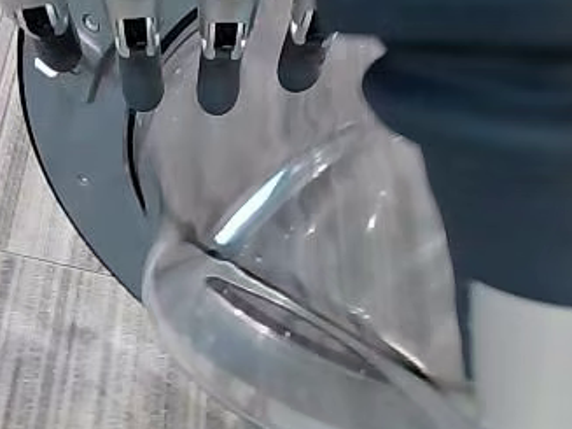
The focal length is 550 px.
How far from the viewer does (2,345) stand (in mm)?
517

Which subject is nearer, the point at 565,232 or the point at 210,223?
the point at 565,232

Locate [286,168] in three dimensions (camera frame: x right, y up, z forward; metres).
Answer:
(-0.001, 0.021, 0.250)

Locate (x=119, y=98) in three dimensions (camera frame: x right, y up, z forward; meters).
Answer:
(-0.085, 0.059, 0.267)

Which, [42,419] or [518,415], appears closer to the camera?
[518,415]

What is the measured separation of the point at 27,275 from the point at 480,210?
577 millimetres

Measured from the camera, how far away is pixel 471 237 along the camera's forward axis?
7.3 centimetres

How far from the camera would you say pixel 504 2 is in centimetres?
5.3

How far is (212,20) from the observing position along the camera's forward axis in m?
0.139

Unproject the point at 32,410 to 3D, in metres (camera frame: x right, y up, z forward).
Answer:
(-0.257, -0.201, 0.515)

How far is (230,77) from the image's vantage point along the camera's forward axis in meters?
0.162

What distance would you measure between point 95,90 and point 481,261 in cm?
24.3

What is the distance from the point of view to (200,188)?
0.266m

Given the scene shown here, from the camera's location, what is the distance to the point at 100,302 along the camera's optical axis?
0.590 meters

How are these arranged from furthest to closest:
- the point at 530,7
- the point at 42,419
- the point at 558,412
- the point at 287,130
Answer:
the point at 42,419, the point at 287,130, the point at 558,412, the point at 530,7

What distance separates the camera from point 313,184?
25.1 centimetres

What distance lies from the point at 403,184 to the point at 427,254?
3.5cm

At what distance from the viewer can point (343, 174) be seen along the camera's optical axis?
247 mm

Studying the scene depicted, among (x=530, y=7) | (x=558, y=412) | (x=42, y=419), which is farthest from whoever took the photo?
(x=42, y=419)

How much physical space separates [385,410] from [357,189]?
0.109 meters

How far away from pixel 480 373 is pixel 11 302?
1.822ft

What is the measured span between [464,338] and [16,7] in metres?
0.117

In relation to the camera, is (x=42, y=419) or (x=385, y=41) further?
(x=42, y=419)
